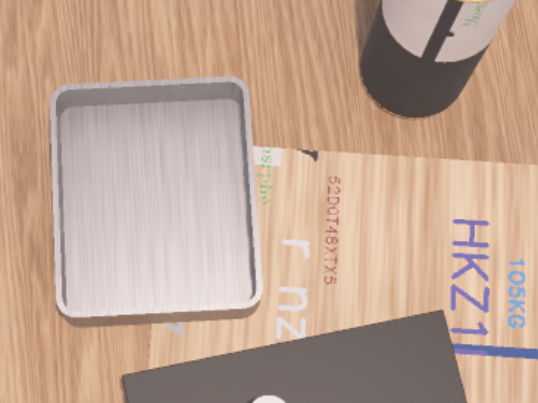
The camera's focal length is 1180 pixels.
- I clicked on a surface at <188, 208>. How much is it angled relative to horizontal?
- 0 degrees
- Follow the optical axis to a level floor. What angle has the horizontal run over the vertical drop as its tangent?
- 17 degrees
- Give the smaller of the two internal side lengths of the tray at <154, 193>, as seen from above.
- 4 inches
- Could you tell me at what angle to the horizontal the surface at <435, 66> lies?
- 90 degrees
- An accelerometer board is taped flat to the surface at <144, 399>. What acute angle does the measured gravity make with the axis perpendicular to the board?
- 0 degrees
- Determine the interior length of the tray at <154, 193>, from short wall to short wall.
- 4 inches
